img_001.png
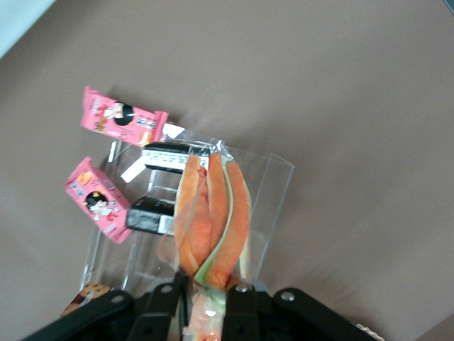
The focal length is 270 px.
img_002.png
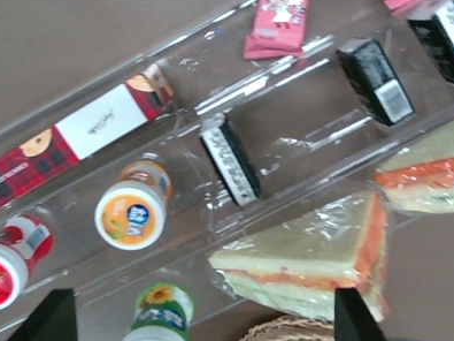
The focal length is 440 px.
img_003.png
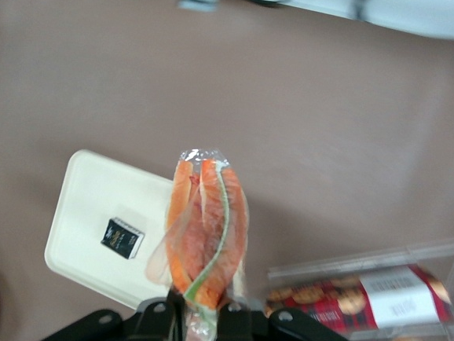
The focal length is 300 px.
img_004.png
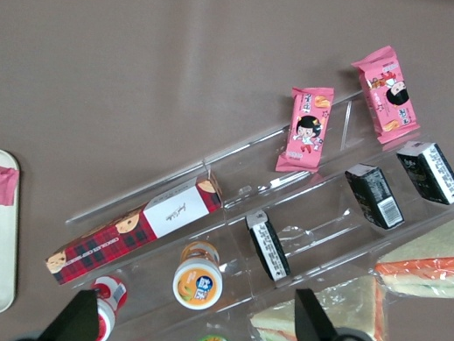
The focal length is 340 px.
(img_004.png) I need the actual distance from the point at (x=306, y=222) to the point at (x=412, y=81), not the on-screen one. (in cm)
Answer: 26.9 cm
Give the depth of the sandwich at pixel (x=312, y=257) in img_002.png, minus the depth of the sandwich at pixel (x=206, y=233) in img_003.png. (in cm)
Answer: 17.1 cm
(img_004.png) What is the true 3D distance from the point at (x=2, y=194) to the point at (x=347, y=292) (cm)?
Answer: 49.8 cm
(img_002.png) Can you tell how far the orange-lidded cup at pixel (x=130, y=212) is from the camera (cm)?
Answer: 35.9 cm
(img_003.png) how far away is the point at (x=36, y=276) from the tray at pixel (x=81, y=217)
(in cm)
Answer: 17.9 cm
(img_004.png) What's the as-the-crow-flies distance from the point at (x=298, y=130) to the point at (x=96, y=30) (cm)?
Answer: 33.5 cm
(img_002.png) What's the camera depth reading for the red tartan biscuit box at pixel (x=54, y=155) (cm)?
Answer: 40.5 cm
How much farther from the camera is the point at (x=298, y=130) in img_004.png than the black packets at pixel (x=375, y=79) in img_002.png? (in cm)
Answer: 10.1 cm
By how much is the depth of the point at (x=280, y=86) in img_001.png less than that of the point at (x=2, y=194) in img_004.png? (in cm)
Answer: 8.5 cm
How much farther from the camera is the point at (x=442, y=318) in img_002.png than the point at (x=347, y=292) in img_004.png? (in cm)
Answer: 21.2 cm
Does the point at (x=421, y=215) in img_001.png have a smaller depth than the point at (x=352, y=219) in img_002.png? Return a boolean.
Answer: false
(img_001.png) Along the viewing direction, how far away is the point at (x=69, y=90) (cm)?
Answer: 42.4 cm
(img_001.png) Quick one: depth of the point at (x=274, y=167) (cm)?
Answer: 43.0 cm
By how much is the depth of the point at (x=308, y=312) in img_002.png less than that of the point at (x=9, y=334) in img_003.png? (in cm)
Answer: 34.5 cm
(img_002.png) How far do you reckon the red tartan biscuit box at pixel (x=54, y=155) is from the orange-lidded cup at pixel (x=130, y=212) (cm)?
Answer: 10.3 cm
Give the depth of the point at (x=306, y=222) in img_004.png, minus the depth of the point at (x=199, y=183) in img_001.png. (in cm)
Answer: 36.8 cm
